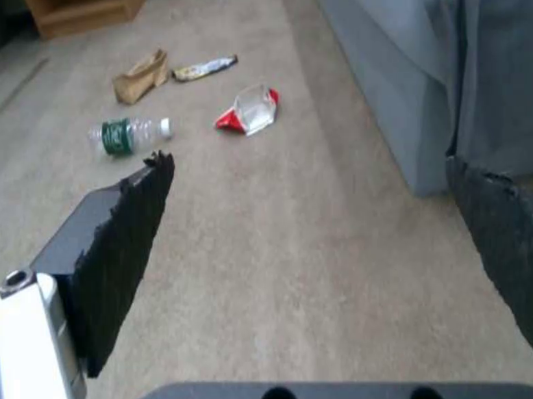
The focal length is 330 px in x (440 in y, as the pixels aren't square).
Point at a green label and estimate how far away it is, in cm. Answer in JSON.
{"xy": [115, 131], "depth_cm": 75.1}
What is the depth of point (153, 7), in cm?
157.6
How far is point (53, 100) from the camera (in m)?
1.057
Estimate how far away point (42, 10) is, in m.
1.468
